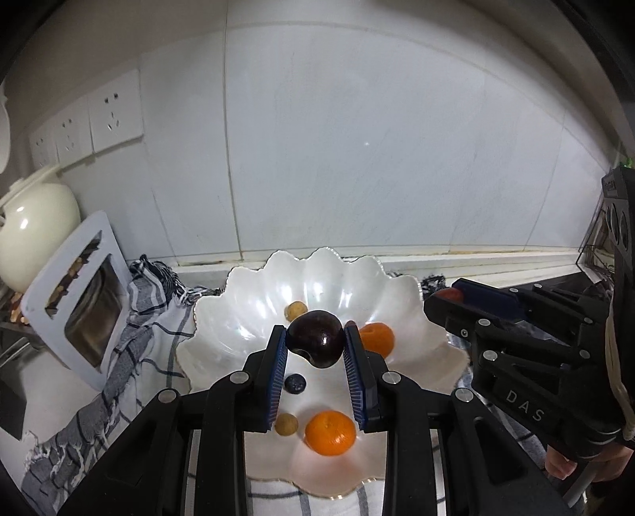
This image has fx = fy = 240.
Input: What's the range from the camera to the tiled wall @ column 357, row 139, in cm? Just the number.
Output: 25.5
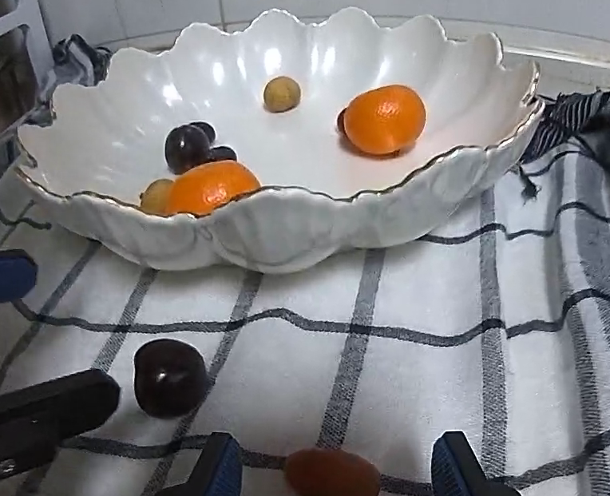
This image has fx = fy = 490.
Input: What's the range from the camera to the checked cloth @ column 409, row 369, in cm? Just the number.
Output: 17.4
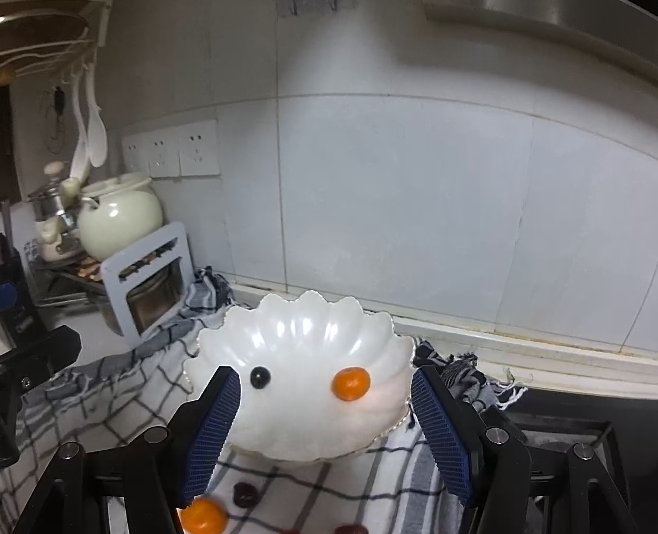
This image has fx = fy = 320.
Input: What's the range from the camera to the checked cloth @ column 373, row 488, in cm? Just the number.
Output: 27.5
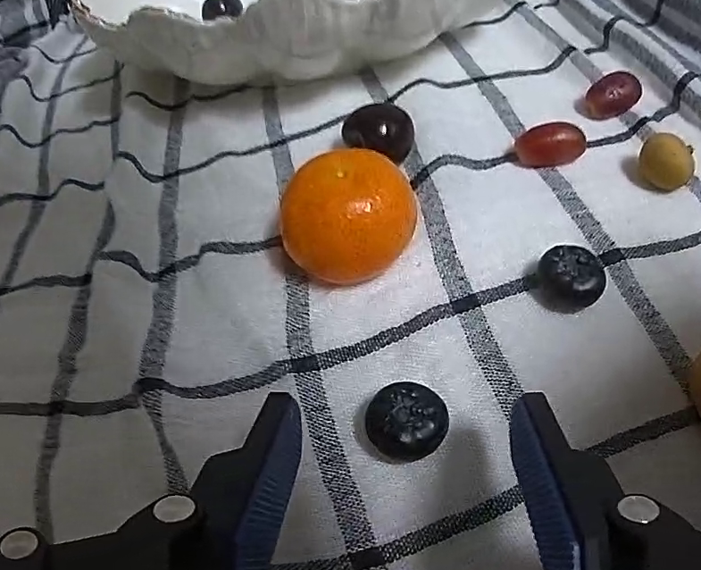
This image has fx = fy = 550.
Input: What's the range from the camera to the blueberry @ column 407, row 418, in cm? Just the number.
Output: 14.2
